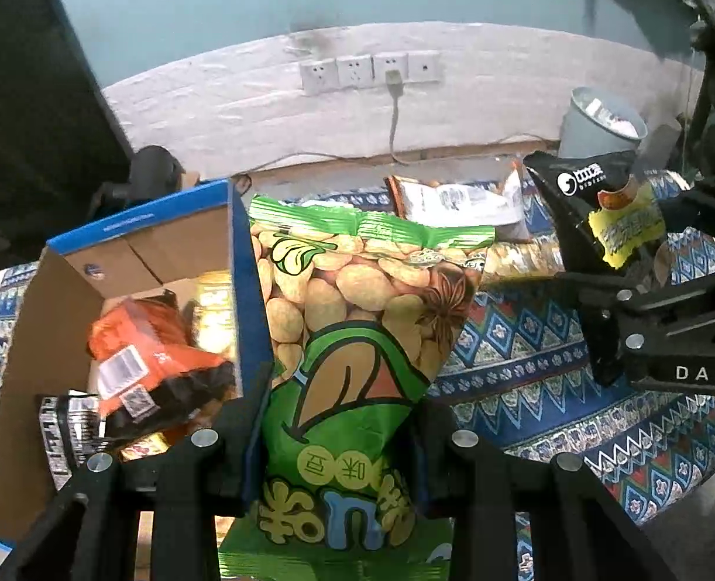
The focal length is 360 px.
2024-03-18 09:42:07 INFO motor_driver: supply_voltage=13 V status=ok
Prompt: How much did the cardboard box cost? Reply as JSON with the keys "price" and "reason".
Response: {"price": null, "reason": "The photo doesn't show what the box cost."}

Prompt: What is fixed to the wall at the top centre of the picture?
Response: A row of power sockets

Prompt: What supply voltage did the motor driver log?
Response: 13 V

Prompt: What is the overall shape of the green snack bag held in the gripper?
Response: Roughly rectangular

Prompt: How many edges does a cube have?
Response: Twelve

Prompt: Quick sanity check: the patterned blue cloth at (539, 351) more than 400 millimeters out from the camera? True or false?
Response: false

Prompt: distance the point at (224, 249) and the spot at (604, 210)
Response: ~321 millimeters

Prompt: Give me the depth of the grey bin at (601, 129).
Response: ~658 millimeters

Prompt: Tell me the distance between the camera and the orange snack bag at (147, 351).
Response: ~185 millimeters

